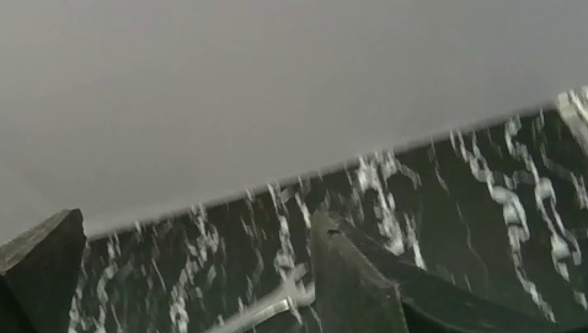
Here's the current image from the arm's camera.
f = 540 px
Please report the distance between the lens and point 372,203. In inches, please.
Its depth is about 28.6 in.
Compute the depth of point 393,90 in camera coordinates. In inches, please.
Roughly 27.8 in from the viewpoint.
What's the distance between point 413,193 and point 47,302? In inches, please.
Around 25.2 in, point to point.
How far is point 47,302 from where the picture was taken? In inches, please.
The depth is 4.4 in.
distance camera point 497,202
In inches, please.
Estimated at 26.6 in.
